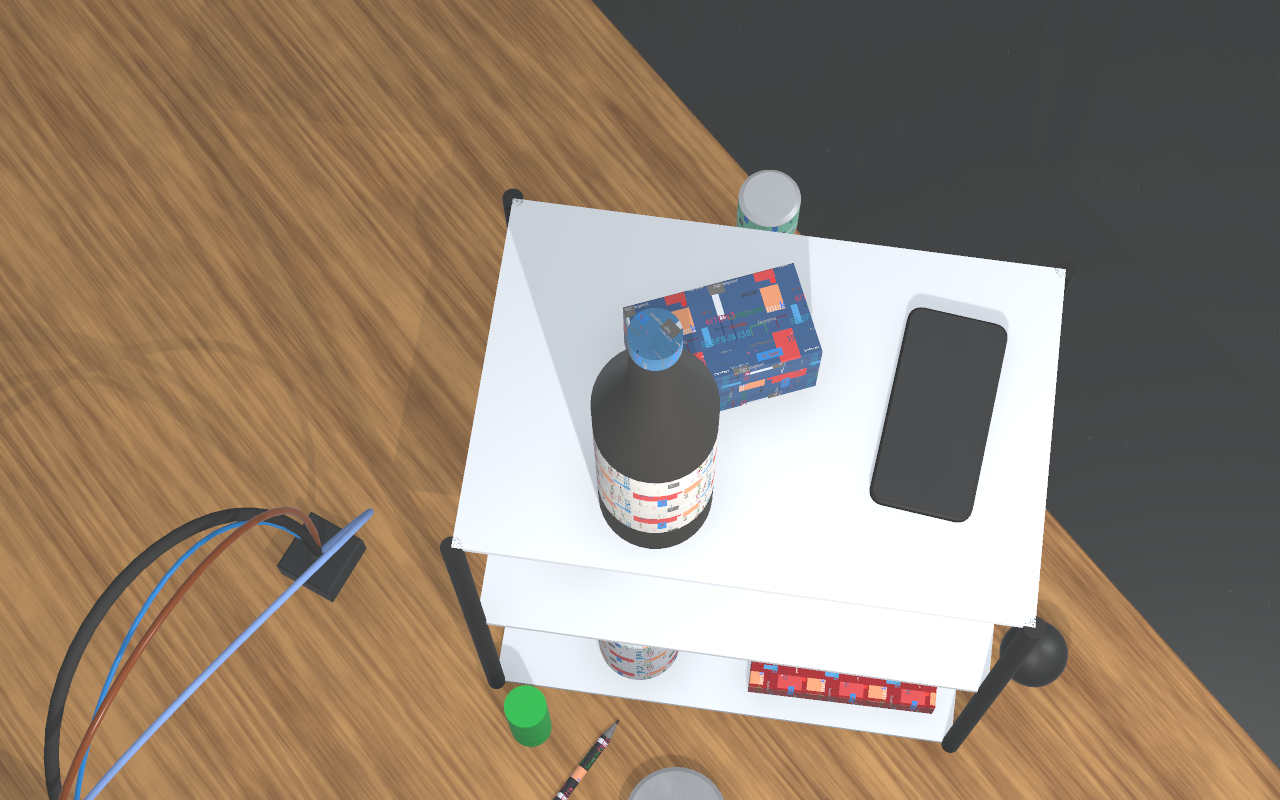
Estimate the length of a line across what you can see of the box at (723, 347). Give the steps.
Real size: about 8.6 cm
Opposite edges: (707, 285), (738, 405)
Apparent size = sqrt((738 - 707)^2 + (405 - 285)^2) = 124 px
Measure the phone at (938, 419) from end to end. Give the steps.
Real size: about 14.2 cm
Opposite edges: (918, 513), (961, 316)
Apparent size = sqrt((961 - 918)^2 + (513 - 316)^2) = 202 px
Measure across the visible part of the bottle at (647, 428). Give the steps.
Real size: about 7.3 cm
Opposite edges: (592, 428), (718, 428)
Apparent size = 718 - 592 = 126 px
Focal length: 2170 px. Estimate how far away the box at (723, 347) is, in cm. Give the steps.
Distance from the camera = focal length * real size / apparent size = 2170 * 8.6 / 124 = 150.5 cm
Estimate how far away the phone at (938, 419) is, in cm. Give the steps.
Distance from the camera = focal length * real size / apparent size = 2170 * 14.2 / 202 = 152.5 cm
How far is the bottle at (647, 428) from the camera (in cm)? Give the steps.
Distance from the camera = focal length * real size / apparent size = 2170 * 7.3 / 126 = 125.7 cm
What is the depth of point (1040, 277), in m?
1.49
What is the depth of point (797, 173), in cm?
295.2
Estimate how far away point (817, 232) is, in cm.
292.4
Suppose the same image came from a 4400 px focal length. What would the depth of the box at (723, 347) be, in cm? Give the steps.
Distance from the camera = focal length * real size / apparent size = 4400 * 8.6 / 124 = 305.2 cm
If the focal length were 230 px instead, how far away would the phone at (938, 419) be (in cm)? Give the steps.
Distance from the camera = focal length * real size / apparent size = 230 * 14.2 / 202 = 16.2 cm
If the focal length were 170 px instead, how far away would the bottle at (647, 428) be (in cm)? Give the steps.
Distance from the camera = focal length * real size / apparent size = 170 * 7.3 / 126 = 9.8 cm
